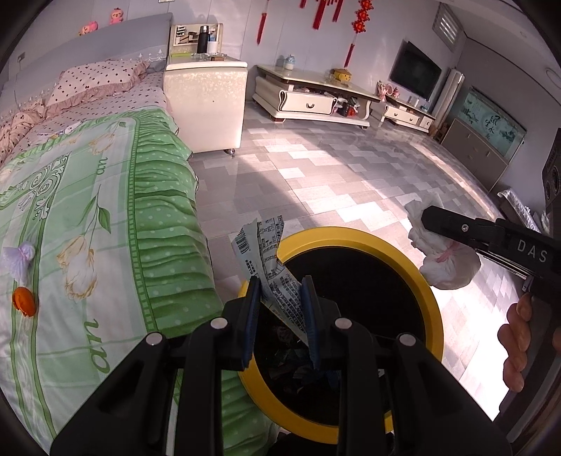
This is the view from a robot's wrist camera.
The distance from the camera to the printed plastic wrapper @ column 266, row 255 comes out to 0.121 m.
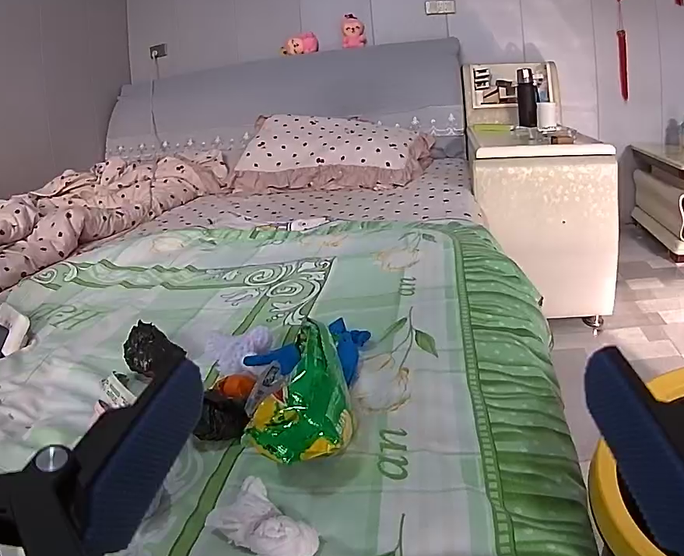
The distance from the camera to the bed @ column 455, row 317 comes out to 0.585 m.
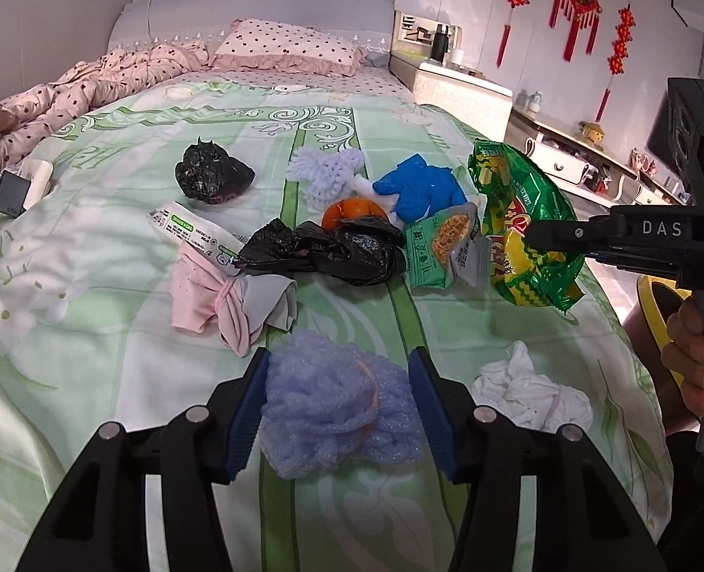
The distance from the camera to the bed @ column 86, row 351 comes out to 0.150 m.
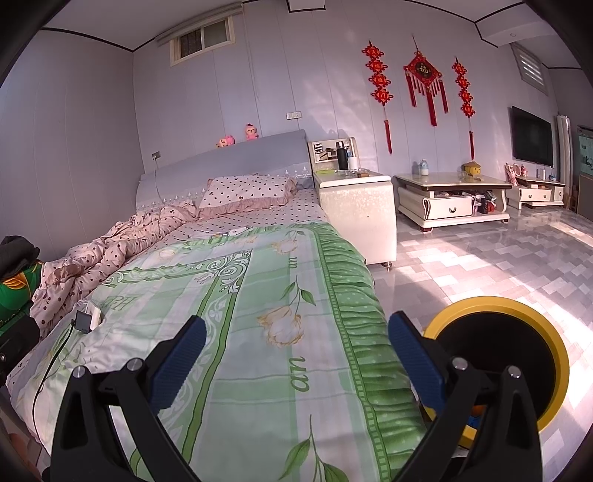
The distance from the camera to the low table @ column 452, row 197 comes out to 1.732 m.
